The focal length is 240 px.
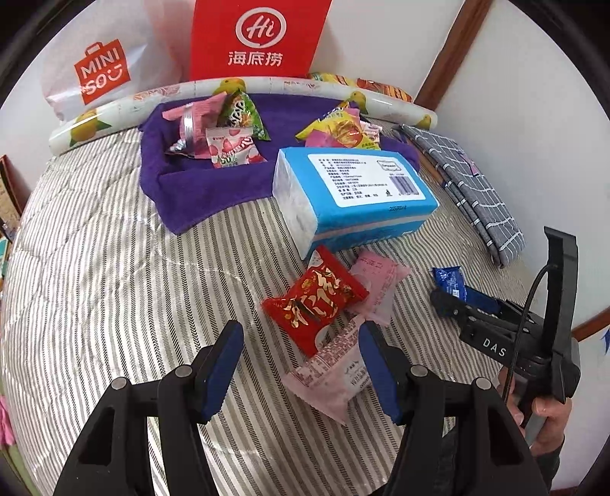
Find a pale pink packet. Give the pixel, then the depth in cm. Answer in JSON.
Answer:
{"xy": [331, 375], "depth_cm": 14.3}

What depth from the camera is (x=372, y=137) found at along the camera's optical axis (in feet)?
0.961

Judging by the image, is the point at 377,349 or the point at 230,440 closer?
the point at 377,349

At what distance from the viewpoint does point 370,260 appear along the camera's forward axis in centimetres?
20.2

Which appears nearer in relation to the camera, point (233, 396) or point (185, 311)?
point (233, 396)

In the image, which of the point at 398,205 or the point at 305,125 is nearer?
the point at 398,205

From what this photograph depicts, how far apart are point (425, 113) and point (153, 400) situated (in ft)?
2.324

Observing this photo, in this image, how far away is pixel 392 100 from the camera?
41.0cm

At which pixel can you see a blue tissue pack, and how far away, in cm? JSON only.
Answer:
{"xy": [351, 194], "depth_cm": 17.9}

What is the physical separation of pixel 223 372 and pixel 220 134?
243 millimetres

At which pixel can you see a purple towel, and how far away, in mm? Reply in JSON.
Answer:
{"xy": [190, 190], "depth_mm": 183}

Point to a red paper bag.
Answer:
(259, 38)

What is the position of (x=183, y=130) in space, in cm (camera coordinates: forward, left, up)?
(19.9, 12.5, 14.4)

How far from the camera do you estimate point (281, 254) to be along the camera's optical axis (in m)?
0.206

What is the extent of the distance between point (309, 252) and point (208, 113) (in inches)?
7.65

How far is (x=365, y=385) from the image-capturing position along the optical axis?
0.470 feet

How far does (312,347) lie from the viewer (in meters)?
0.164

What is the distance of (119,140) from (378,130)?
41.0 centimetres

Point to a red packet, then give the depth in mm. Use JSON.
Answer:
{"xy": [314, 300], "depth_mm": 165}

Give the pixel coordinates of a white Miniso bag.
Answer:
(95, 72)

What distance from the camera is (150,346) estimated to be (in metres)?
0.140

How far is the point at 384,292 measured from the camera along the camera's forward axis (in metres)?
0.187

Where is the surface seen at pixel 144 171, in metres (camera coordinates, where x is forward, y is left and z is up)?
(0.169, 0.145, 0.086)
